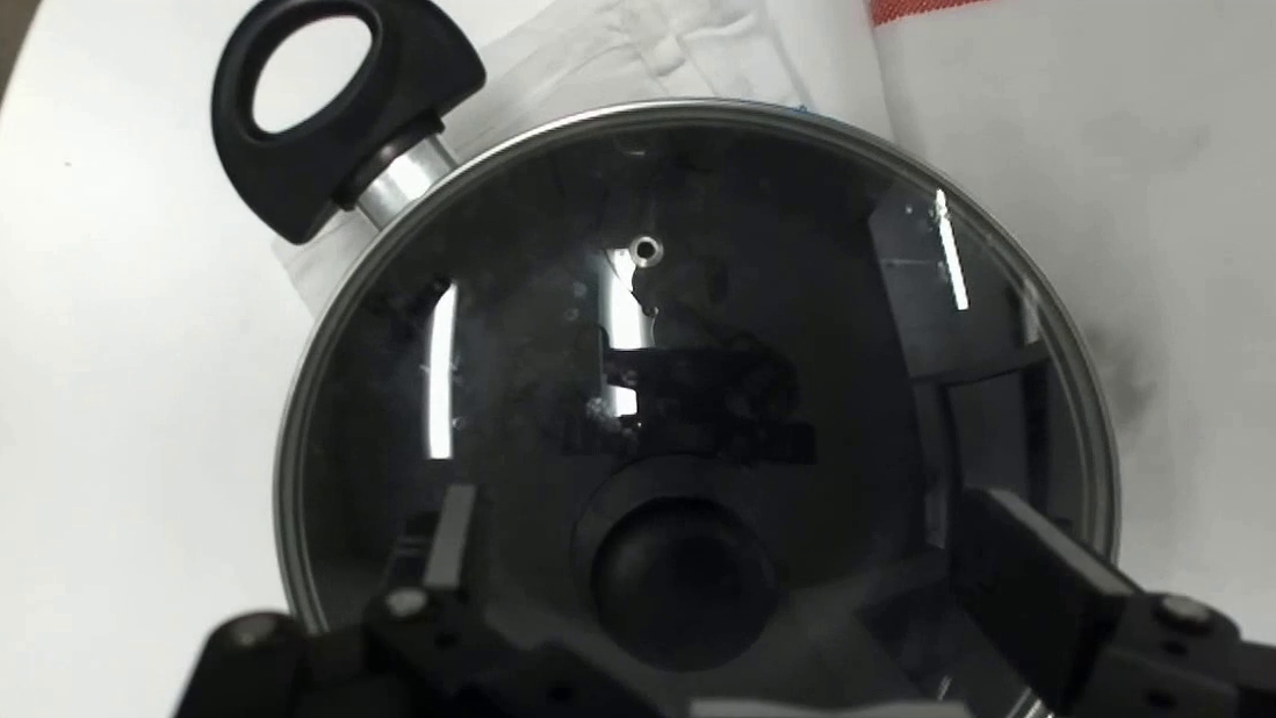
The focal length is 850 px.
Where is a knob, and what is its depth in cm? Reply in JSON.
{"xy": [686, 581], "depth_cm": 20.8}
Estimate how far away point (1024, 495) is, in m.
0.249
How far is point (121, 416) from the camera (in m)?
0.389
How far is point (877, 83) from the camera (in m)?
0.324
